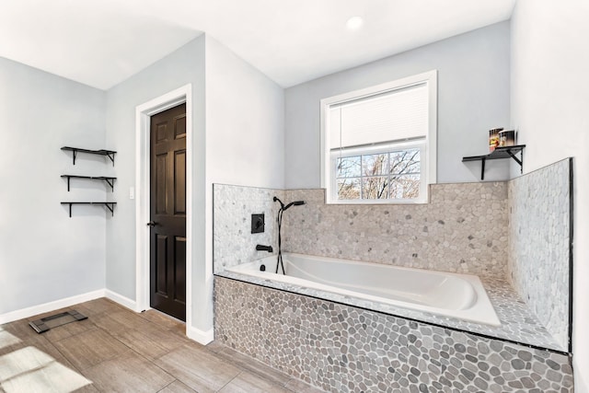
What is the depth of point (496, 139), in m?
1.78
